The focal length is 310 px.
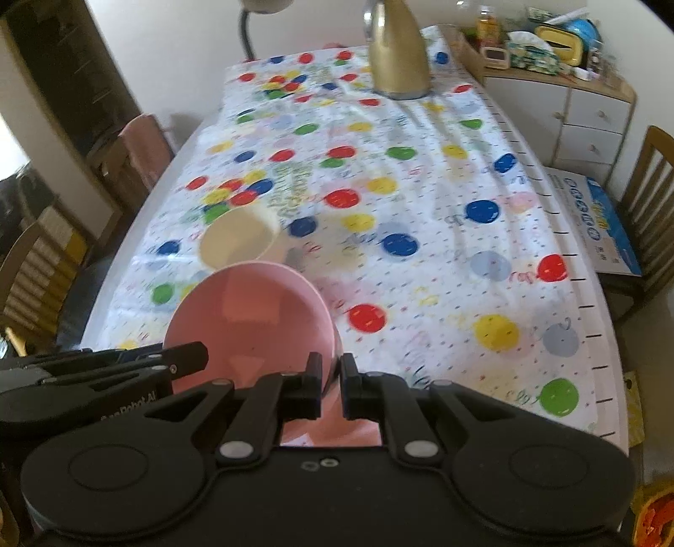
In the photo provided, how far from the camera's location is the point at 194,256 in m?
0.46

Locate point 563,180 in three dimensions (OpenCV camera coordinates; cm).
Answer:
(75.5, -34.3, 76.6)

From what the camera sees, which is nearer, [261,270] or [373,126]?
[261,270]

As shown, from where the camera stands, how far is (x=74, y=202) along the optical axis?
1.55 meters

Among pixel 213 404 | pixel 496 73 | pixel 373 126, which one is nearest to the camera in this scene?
pixel 213 404

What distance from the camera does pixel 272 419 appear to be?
0.235 ft

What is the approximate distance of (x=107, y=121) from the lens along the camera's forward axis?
228.9 cm

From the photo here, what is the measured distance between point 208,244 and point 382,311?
0.24 meters

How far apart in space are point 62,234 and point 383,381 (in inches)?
83.77

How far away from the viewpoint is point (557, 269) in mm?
305

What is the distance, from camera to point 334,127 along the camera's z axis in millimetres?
579

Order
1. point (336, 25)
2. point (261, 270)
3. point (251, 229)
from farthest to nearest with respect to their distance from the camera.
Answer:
point (336, 25) > point (251, 229) > point (261, 270)

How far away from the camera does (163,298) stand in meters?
0.42

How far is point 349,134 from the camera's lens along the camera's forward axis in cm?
55.2

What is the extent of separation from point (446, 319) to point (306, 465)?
0.972 feet

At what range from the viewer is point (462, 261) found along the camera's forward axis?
1.161 feet

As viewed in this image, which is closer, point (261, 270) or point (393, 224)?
point (261, 270)

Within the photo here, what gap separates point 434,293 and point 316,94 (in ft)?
1.97

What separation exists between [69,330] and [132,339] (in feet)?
2.97

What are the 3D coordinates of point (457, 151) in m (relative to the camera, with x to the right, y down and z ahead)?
(0.214, -0.229, 0.466)

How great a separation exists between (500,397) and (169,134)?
4.903ft

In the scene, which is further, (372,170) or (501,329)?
(372,170)

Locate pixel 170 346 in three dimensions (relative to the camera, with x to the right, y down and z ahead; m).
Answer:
(-0.098, 0.037, 0.174)
